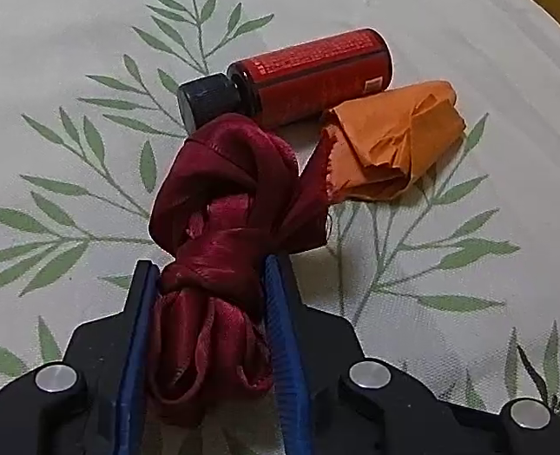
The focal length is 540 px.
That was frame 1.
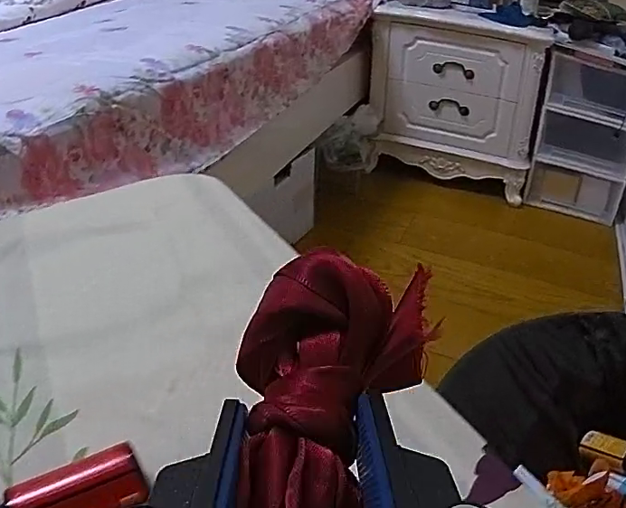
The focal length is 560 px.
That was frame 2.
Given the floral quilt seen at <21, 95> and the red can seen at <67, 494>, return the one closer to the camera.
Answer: red can
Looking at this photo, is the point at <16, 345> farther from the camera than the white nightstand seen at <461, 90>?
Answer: Nope
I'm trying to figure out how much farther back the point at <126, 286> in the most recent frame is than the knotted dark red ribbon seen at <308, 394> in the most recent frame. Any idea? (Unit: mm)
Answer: 182
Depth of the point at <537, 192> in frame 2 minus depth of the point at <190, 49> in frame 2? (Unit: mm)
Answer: 765
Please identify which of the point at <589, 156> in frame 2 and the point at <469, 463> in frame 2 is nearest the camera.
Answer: point at <469, 463> in frame 2
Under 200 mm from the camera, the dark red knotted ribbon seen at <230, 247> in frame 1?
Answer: Yep
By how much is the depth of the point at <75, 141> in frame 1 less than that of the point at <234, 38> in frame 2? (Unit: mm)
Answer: 837
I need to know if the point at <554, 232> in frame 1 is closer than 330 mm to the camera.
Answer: Yep
